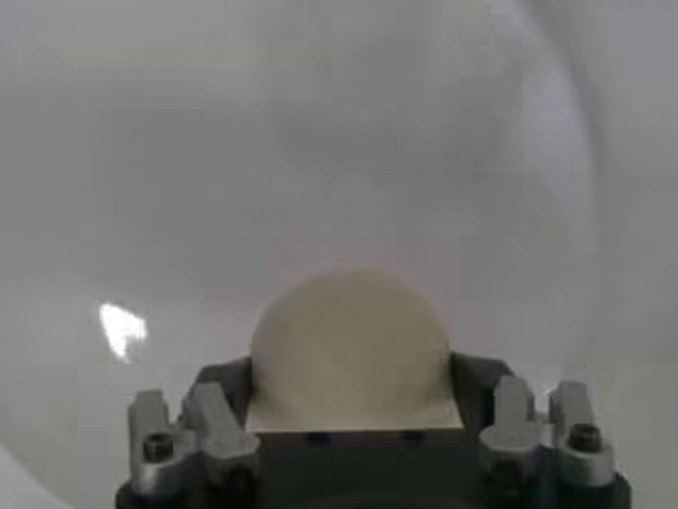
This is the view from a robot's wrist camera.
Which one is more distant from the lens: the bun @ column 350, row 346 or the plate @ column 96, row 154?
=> plate
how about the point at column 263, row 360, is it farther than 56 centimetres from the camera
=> No.
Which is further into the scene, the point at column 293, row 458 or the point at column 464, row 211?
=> point at column 464, row 211
